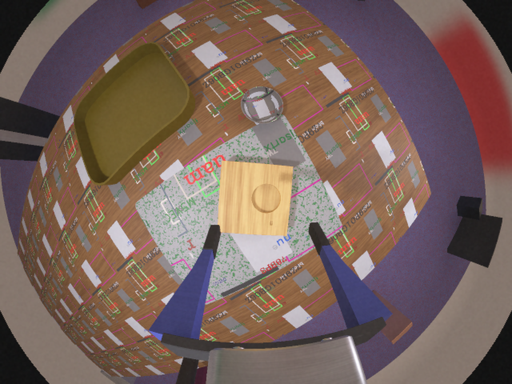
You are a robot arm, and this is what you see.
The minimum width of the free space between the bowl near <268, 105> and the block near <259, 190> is 7.7 centimeters.
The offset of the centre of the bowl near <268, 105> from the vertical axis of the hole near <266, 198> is 17.8 centimeters.
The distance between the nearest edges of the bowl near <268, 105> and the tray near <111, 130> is 9.6 centimeters.
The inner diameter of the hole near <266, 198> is 5.1 centimeters.
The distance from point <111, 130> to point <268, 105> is 37.4 centimeters.
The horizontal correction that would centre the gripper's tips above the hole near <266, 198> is 2.3 centimeters.
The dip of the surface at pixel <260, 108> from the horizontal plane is 0 degrees.
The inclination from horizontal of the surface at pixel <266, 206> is 0 degrees.
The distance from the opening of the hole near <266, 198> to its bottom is 1.0 centimeters.
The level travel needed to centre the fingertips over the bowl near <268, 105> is 19.1 centimeters.
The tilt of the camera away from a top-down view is 5 degrees.
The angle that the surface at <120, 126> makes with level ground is 0 degrees.
